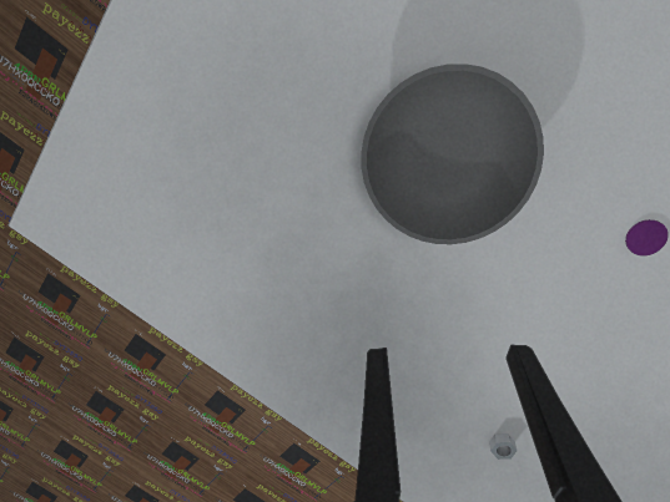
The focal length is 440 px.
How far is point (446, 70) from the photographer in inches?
8.33

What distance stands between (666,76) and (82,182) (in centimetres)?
34.1

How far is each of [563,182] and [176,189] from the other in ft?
0.761

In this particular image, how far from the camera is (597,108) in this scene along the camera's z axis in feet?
0.741

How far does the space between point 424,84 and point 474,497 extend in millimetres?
312

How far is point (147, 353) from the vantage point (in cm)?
127.1

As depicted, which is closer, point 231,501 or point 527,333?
point 527,333

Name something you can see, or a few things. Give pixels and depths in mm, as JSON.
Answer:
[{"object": "coin", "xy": [646, 237], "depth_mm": 243}, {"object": "bowl", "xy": [452, 153], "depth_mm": 243}, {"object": "nut", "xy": [503, 451], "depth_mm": 314}]

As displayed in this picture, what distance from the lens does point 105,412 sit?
1391 millimetres

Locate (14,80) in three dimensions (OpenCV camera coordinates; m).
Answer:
(-0.719, -0.383, 1.032)

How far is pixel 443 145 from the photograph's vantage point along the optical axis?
9.53 inches

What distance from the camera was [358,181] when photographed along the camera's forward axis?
0.262 meters

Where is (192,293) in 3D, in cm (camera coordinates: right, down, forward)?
(-9.9, 3.0, 31.2)

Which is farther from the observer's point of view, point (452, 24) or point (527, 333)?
point (527, 333)

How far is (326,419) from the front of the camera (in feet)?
1.099

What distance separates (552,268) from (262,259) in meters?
0.182

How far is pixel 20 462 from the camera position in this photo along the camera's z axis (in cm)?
155.0

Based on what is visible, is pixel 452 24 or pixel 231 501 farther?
pixel 231 501
